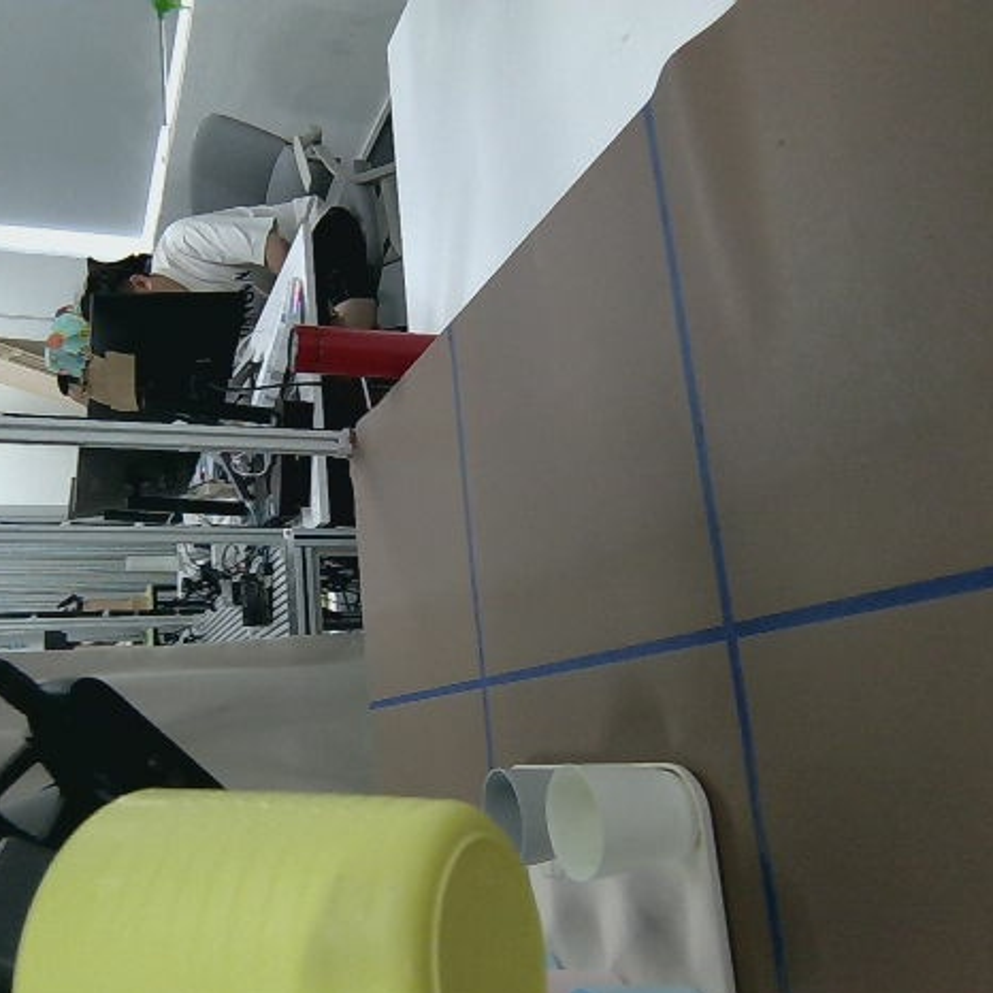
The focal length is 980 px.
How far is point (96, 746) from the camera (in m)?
0.35
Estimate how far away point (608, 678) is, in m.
0.79
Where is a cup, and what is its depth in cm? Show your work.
Position in the image: (619, 819)
Endpoints: (548, 828), (691, 798)
Apparent size = sqrt((691 - 548)**2 + (828 - 798)**2) = 146 px
Real size ~ 10.1 cm
Distance = focal length * real size / apparent size = 980 * 10.1 / 146 = 67.8 cm
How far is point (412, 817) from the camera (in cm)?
19.6
